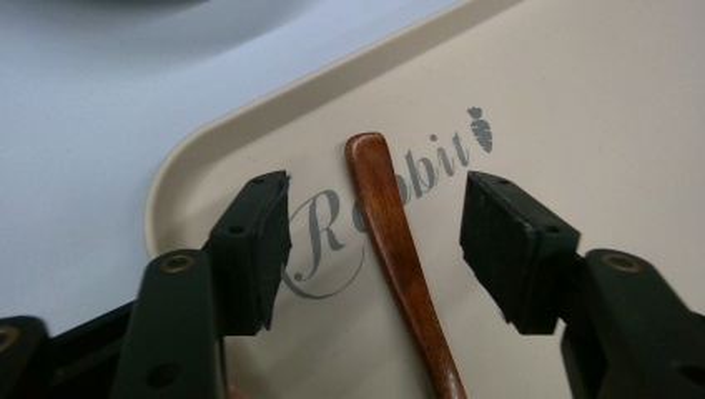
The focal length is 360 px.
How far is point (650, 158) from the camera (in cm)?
15.5
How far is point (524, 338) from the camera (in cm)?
12.5
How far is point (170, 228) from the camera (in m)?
0.11
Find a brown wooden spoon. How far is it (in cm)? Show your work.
Location: (399, 250)
Opposite edges: (385, 275), (420, 264)
Span in the image = sqrt((420 - 385)^2 + (275 - 264)^2) = 37 px
Real span ≈ 1.3 cm
Distance from the camera = focal length * real span / span in the image = 360 * 1.3 / 37 = 12.6 cm
